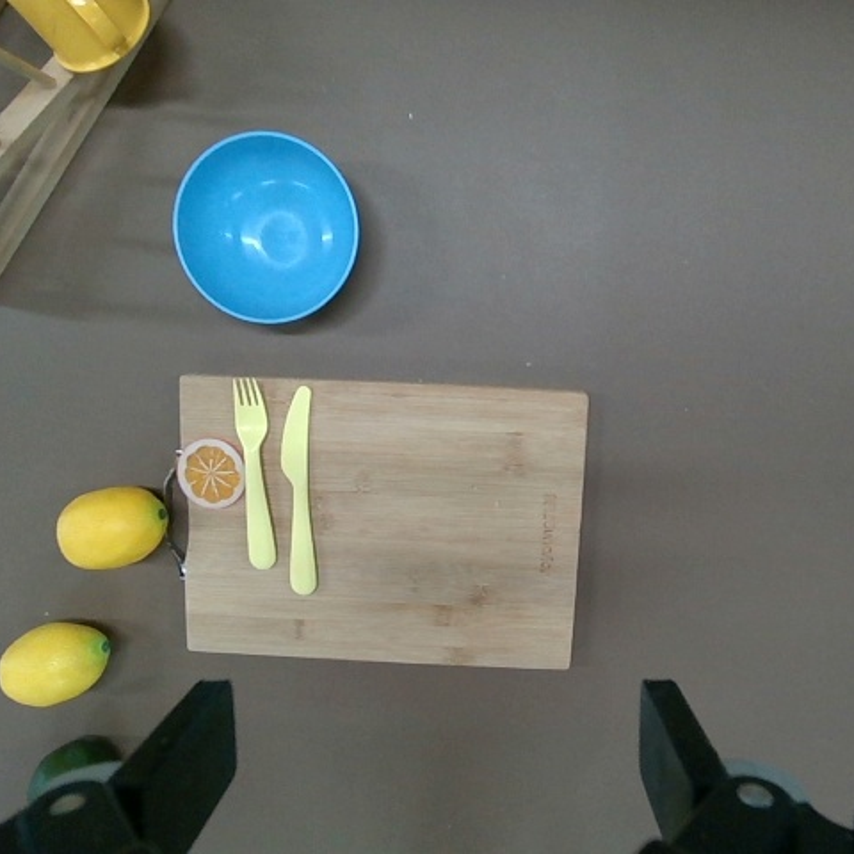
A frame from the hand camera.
> Give the along-axis distance from the fingertip plane to the orange at (210, 467). I need it in mm.
roughly 396 millimetres
> Side of the yellow fork at (246, 390) with respect to the end effector: left or right?
left
> How far apart sideways are the gripper tips and the orange at (210, 467), and in what direction? I need it in mm.
211 millimetres left
